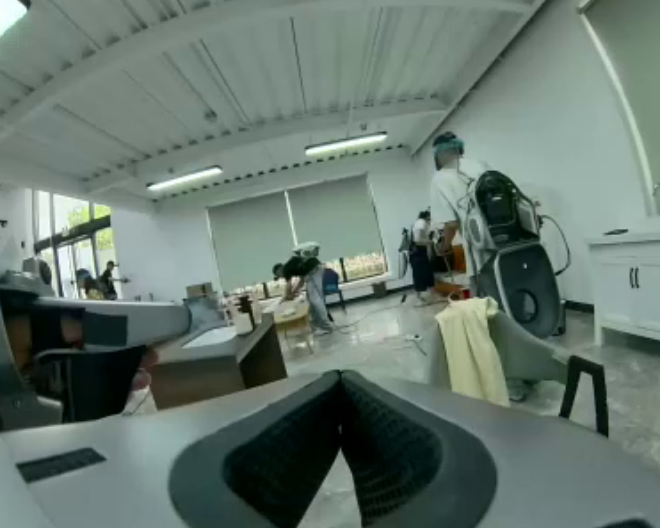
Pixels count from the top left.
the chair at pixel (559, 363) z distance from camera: 0.64 m
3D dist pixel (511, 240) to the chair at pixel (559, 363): 0.84 m
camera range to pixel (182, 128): 2.89 m
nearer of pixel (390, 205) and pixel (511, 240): pixel (511, 240)
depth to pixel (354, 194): 4.95 m
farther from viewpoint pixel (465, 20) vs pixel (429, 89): pixel (429, 89)
